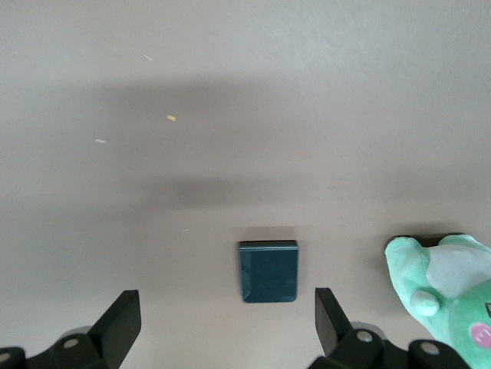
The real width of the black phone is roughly 7.1 cm.
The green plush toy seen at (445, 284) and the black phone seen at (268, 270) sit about 18.2 cm from each other.
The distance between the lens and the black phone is 36.3 cm.
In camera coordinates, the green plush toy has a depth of 27.2 cm.
